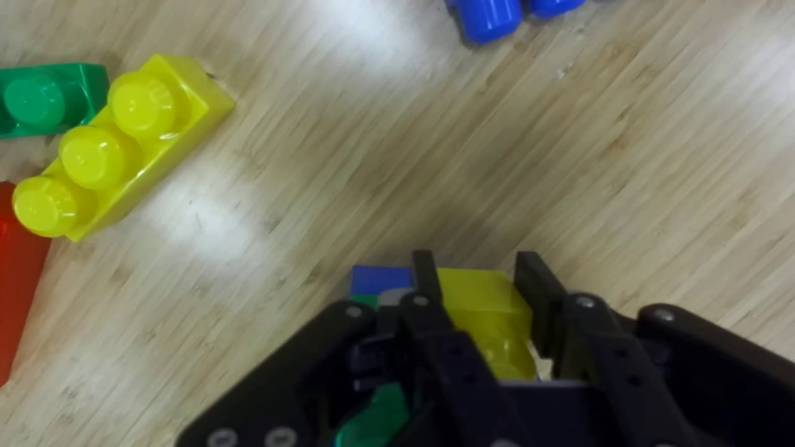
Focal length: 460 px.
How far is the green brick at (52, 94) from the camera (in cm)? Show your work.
Real span ≈ 3.1 cm
Opposite edges: (50, 65), (56, 133)
Span in pixels = √((56 − 50)² + (133 − 65)²) = 68 px
Depth = focal length × real span ÷ span in pixels = 460 × 3.1 ÷ 68 = 21.0 cm
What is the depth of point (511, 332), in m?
0.149
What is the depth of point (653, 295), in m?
0.272
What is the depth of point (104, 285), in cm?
26.2
